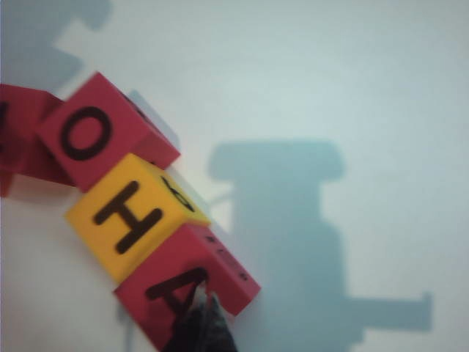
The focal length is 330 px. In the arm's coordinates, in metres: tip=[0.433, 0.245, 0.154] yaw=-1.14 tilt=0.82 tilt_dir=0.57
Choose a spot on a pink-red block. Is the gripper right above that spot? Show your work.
Pink-red block: at (98, 126)
Going straight down, the gripper lands at: (241, 288)
Error right in the picture ≈ -0.080 m
Error up in the picture ≈ 0.084 m
Picture right, in the arm's axes = (cos(yaw), sin(yaw)) = (cos(-1.14), sin(-1.14)) = (0.418, -0.909)
Picture up, in the arm's axes = (-sin(yaw), cos(yaw)) = (0.909, 0.418)
Move = error right * picture right + error up * picture up = -0.080 * (0.418, -0.909) + 0.084 * (0.909, 0.418) = (0.043, 0.108) m
Goal = tip + move = (0.433, 0.245) + (0.043, 0.108) = (0.476, 0.353) m
Length of the move = sqrt(0.043^2 + 0.108^2) = 0.116 m
Lined up (within 0.02 m)? 0.116 >= 0.02, so no
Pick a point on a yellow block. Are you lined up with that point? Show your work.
Yellow block: at (137, 205)
Going straight down, the gripper lands at: (241, 288)
Error right in the picture ≈ -0.054 m
Error up in the picture ≈ 0.040 m
Picture right, in the arm's axes = (cos(yaw), sin(yaw)) = (cos(-1.14), sin(-1.14)) = (0.418, -0.909)
Picture up, in the arm's axes = (-sin(yaw), cos(yaw)) = (0.909, 0.418)
Move = error right * picture right + error up * picture up = -0.054 * (0.418, -0.909) + 0.040 * (0.909, 0.418) = (0.014, 0.066) m
Goal = tip + move = (0.433, 0.245) + (0.014, 0.066) = (0.447, 0.311) m
Length of the move = sqrt(0.014^2 + 0.066^2) = 0.067 m
Lined up (within 0.02 m)? 0.067 >= 0.02, so no
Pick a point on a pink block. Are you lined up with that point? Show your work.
Pink block: at (25, 106)
Going straight down, the gripper lands at: (241, 288)
Error right in the picture ≈ -0.128 m
Error up in the picture ≈ 0.098 m
Picture right, in the arm's axes = (cos(yaw), sin(yaw)) = (cos(-1.14), sin(-1.14)) = (0.418, -0.909)
Picture up, in the arm's axes = (-sin(yaw), cos(yaw)) = (0.909, 0.418)
Move = error right * picture right + error up * picture up = -0.128 * (0.418, -0.909) + 0.098 * (0.909, 0.418) = (0.036, 0.157) m
Goal = tip + move = (0.433, 0.245) + (0.036, 0.157) = (0.469, 0.402) m
Length of the move = sqrt(0.036^2 + 0.157^2) = 0.161 m
Lined up (within 0.02 m)? 0.161 >= 0.02, so no
